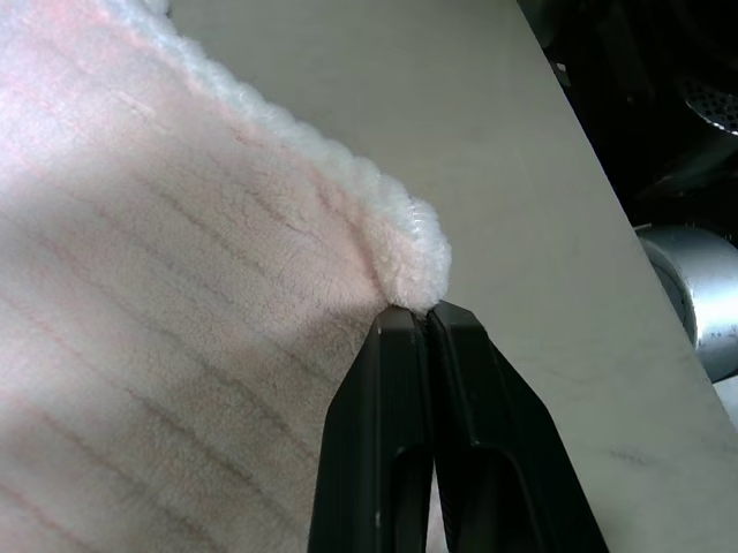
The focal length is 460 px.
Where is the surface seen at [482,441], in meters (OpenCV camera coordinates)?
(0.015, 0.022, 0.060)

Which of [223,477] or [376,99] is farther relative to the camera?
[376,99]

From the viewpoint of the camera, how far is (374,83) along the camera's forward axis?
0.119 m

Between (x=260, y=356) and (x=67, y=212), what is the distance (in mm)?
54

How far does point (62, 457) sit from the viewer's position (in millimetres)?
86

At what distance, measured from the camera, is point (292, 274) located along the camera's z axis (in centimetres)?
9.6

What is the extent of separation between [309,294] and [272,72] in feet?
0.195

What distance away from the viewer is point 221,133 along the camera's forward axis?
0.332 ft

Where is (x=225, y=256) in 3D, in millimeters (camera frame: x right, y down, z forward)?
(-31, -5, 97)

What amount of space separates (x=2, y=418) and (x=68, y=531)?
0.026 meters

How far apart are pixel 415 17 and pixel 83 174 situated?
95 mm

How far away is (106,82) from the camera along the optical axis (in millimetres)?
104

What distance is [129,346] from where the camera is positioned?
91 mm

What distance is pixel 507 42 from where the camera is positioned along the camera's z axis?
12.7 cm

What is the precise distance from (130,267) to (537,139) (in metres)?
0.105

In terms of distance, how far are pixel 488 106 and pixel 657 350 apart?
0.255 ft

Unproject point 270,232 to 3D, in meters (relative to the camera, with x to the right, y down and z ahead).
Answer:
(-0.021, -0.010, 0.098)

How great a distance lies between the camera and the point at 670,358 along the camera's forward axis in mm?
116

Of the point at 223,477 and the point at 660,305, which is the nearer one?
the point at 223,477

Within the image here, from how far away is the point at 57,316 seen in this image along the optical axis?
9.3 centimetres
